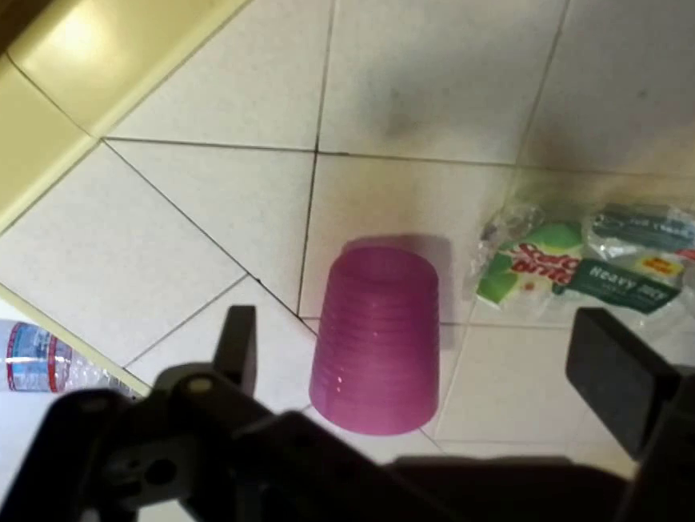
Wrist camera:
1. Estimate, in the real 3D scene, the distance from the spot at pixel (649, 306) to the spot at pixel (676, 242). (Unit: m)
About 0.04m
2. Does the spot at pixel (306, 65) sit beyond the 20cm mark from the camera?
Yes
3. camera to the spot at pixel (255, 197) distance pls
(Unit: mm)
About 313mm
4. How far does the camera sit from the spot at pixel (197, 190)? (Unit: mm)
About 305mm
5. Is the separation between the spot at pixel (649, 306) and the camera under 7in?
No
